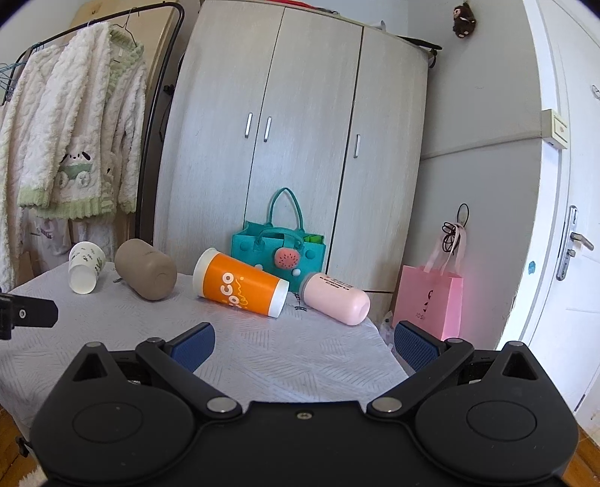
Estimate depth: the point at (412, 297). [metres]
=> Somewhere near 0.937 metres.
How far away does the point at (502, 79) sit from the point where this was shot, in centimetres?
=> The camera is 57.4 centimetres from the point at (502, 79).
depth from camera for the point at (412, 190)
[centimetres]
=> I'd estimate 111.7 centimetres.
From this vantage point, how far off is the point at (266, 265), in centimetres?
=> Maybe 86.6 centimetres.
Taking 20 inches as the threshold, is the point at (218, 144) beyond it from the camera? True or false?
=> true
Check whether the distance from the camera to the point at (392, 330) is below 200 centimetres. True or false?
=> true
